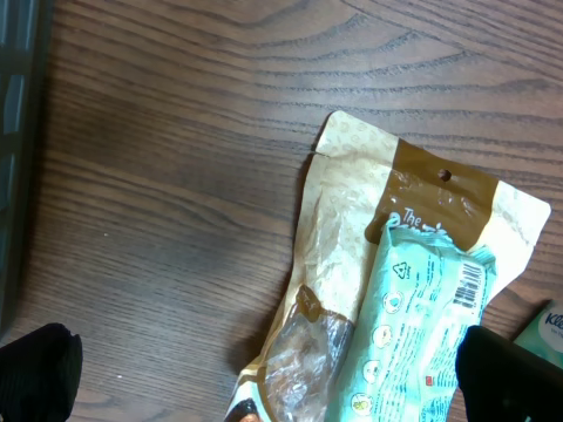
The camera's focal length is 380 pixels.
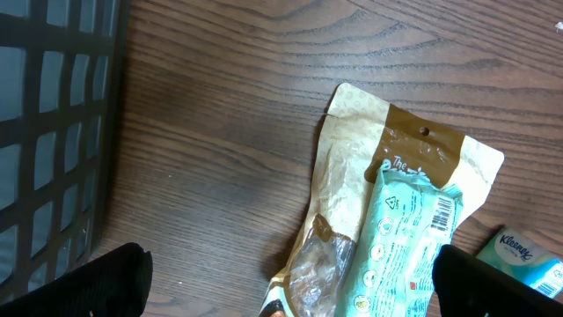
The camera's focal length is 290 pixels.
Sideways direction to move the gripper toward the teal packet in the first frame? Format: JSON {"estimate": "right"}
